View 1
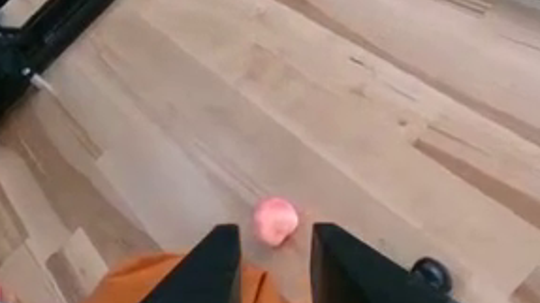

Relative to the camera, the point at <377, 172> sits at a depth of 16.9 inches.
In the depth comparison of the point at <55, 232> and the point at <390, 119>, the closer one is the point at <390, 119>.
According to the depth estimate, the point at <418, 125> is 17.1 inches from the camera.
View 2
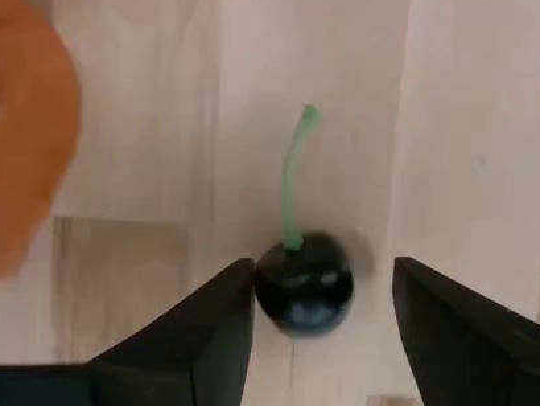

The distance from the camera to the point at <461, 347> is 2.8 inches.
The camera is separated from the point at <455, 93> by 4.3 inches.
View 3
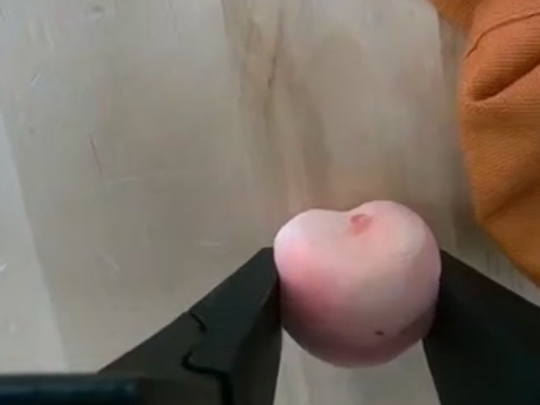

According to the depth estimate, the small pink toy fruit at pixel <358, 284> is 3.4 inches from the camera.
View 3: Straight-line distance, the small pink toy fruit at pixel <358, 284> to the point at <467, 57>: 1.8 inches.
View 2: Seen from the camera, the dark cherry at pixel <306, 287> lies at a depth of 3.8 inches.
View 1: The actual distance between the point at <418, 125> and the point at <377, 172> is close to 1.8 inches.
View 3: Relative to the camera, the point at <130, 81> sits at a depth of 4.2 inches.
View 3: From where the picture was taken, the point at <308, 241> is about 3.6 inches away.
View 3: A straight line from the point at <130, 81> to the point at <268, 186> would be 1.4 inches long.
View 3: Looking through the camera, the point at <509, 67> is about 3.3 inches away.
